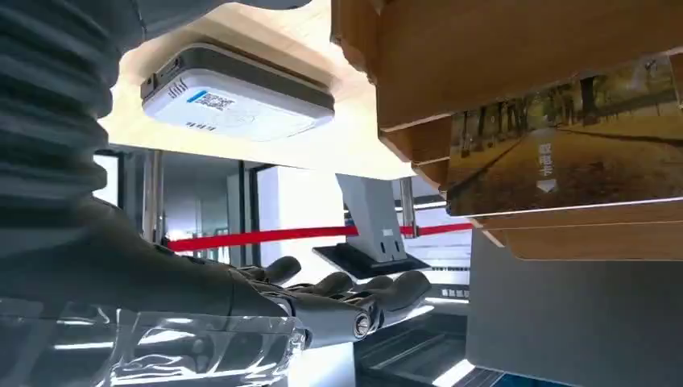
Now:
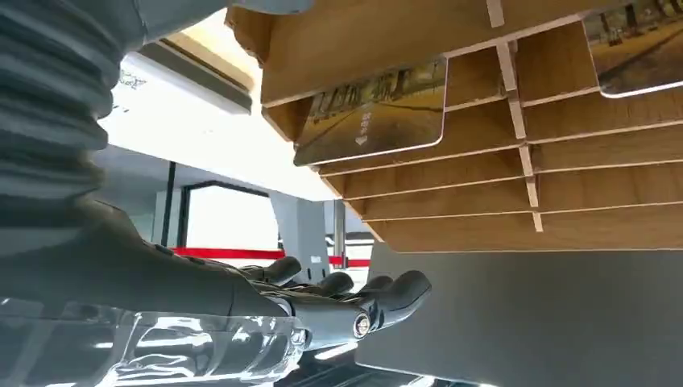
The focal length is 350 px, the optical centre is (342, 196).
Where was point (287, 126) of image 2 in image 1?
[407, 146]
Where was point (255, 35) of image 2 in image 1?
[363, 47]
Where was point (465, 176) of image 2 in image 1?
hidden
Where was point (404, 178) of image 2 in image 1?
hidden
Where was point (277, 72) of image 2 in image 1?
[397, 89]
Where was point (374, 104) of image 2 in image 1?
[552, 130]
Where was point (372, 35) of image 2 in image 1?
[534, 33]
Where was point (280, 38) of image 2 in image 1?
[394, 45]
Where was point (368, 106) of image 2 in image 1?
[543, 133]
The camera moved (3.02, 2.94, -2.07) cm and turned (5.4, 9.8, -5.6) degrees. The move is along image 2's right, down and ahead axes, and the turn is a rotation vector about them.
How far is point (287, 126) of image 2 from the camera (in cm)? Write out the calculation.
Match in image 1: (407, 146)
Lens distortion: small
With the camera's turn undone = (407, 146) rotated by (-5.4, -9.8, 5.6) degrees = (349, 183)
Parallax in x = 349 − 287 = 62 px
Pixels from centre = 349 − 342 = 7 px
Depth = (focal length × move right − pixels from centre × move ahead) / parallax = (350 × 3.02 − 7 × (-2.07)) / 62 = (1057 − (-14.49)) / 62 = 1071.49 / 62 = 17.3 cm
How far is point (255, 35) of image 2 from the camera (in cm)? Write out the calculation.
Match in image 1: (363, 47)
Lens distortion: small
With the camera's turn undone = (363, 47) rotated by (-5.4, -9.8, 5.6) degrees = (316, 84)
Parallax in x = 316 − 255 = 61 px
Pixels from centre = 316 − 342 = -26 px
Depth = (focal length × move right − pixels from centre × move ahead) / parallax = (350 × 3.02 − (-26) × (-2.07)) / 61 = (1057 − 53.82) / 61 = 1003.18 / 61 = 16.4 cm
